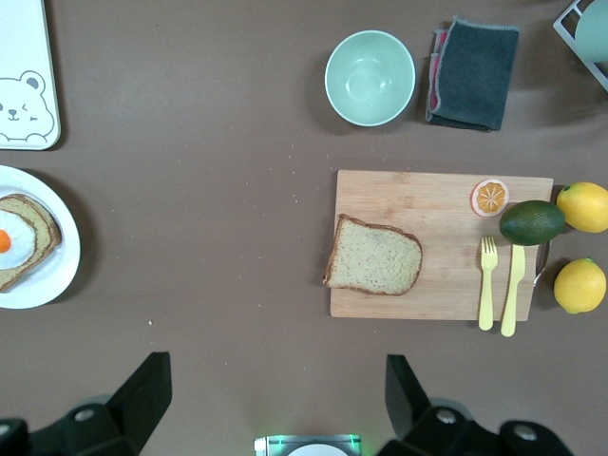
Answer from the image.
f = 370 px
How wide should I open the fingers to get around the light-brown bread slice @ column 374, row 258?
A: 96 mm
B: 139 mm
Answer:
B
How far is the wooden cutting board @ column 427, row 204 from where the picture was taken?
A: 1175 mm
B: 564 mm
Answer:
B
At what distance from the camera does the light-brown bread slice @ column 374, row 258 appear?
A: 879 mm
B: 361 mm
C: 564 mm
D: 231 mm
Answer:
C
